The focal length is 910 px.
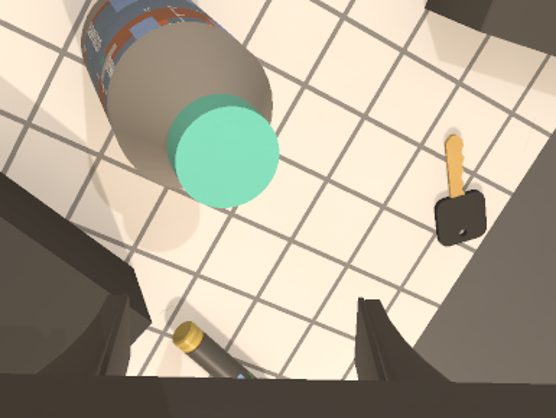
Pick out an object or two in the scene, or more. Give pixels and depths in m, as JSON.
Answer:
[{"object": "key", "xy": [458, 201], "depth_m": 0.457}, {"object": "bottle", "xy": [181, 94], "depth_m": 0.266}, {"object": "marker", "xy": [207, 352], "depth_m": 0.436}]

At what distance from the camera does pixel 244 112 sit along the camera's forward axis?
251 mm

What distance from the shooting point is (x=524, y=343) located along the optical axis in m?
0.510

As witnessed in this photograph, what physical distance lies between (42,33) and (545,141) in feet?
0.818

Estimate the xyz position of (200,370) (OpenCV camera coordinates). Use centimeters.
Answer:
(-3.9, 8.1, 45.5)

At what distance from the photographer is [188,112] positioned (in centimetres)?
25.5

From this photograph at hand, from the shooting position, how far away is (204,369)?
1.455 feet

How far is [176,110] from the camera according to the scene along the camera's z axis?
264mm

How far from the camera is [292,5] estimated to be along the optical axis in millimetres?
397

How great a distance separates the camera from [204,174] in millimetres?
254

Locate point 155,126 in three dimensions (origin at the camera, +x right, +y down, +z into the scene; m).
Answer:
(-0.036, -0.024, 0.269)

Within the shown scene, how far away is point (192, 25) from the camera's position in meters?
0.292
